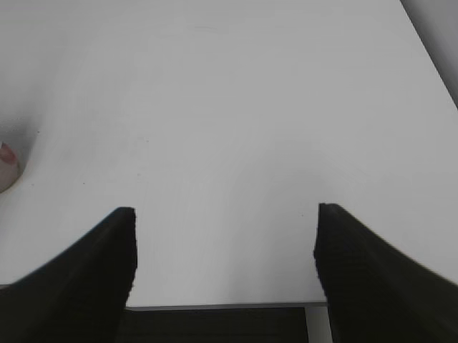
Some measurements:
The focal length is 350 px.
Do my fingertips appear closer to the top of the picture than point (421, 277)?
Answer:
Yes.
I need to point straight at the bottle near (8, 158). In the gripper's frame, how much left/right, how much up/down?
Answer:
25.0 cm to the left, 9.9 cm down.
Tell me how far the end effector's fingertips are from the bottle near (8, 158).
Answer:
Approx. 39.1 cm.
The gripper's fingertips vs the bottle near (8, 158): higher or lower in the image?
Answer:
Lower.
